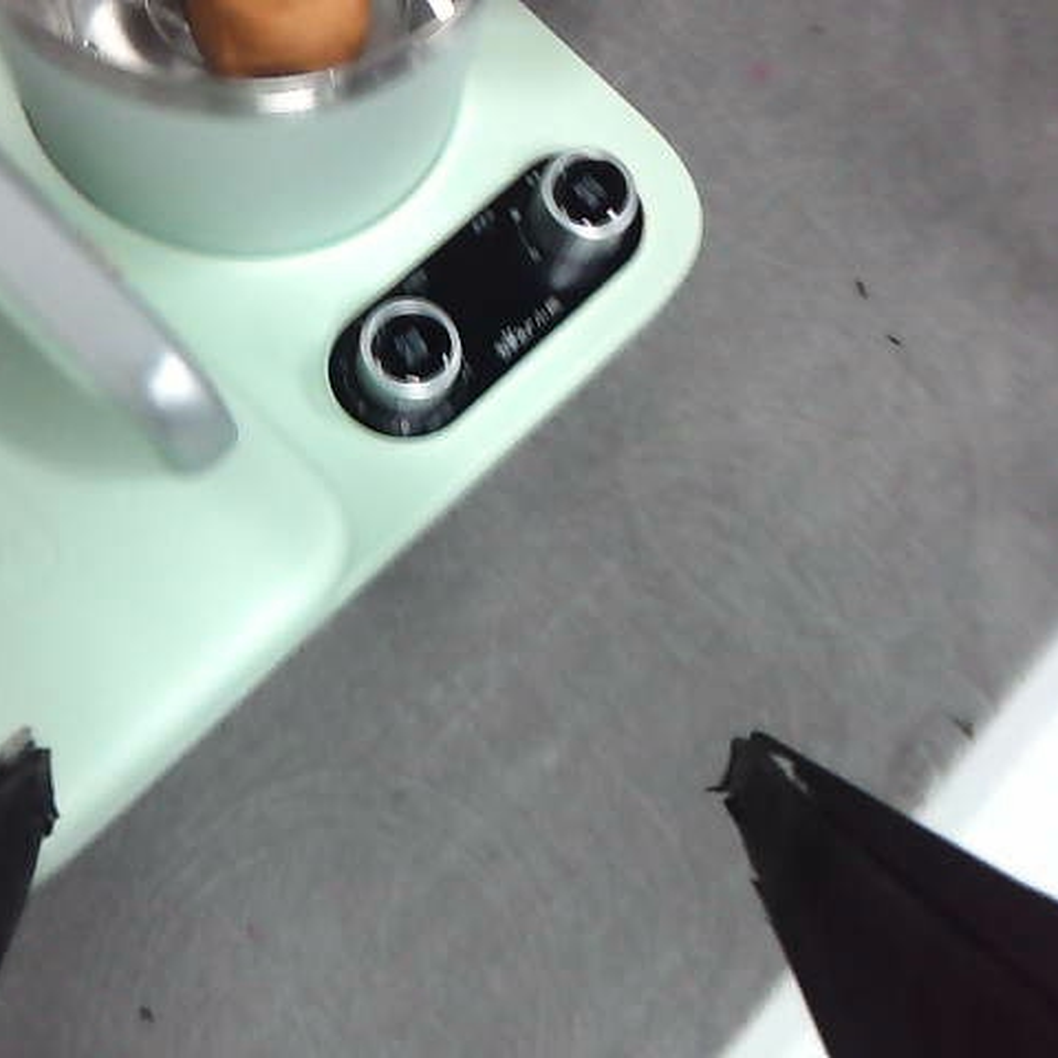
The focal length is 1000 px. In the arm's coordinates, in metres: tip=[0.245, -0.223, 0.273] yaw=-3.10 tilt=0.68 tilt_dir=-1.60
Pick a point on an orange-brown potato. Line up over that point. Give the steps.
Orange-brown potato: at (247, 38)
Going straight down, the gripper lands at: (362, 831)
Gap right in the image ≈ -0.036 m
Gap up in the image ≈ 0.216 m
Image right, in the arm's axes = (cos(yaw), sin(yaw)) = (cos(-3.10), sin(-3.10)) = (-0.999, -0.042)
Image up, in the arm's axes = (-sin(yaw), cos(yaw)) = (0.042, -0.999)
Move = gap right × image right + gap up × image up = -0.036 × (-0.999, -0.042) + 0.216 × (0.042, -0.999) = (0.045, -0.214) m
Goal = tip + move = (0.245, -0.223) + (0.045, -0.214) = (0.290, -0.437) m
Distance to move = √(0.045² + (-0.214)²) = 0.219 m
Lined up to begin with (within 0.02 m)? 0.219 ≥ 0.02, so no
